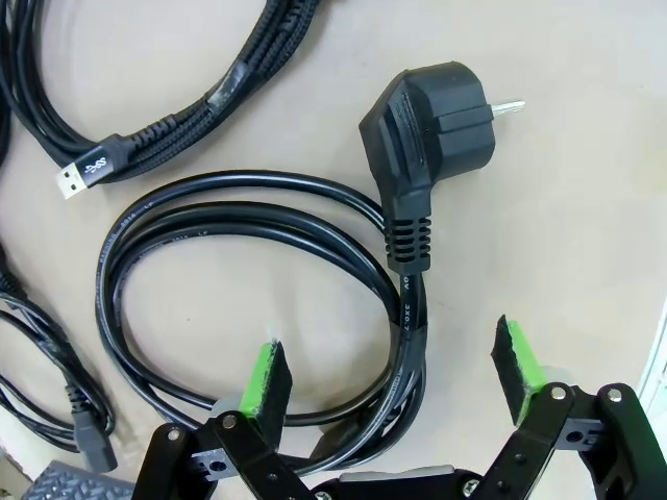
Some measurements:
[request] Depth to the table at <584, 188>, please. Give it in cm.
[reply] Roughly 13.7 centimetres from the viewpoint.
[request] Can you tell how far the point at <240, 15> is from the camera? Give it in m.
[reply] Its depth is about 0.123 metres.
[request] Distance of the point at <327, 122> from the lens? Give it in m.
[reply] 0.137 metres from the camera.
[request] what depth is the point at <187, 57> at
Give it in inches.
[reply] Roughly 5.1 inches.
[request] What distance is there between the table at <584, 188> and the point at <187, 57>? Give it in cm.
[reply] That's roughly 17.5 centimetres.
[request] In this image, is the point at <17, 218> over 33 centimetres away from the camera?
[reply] no
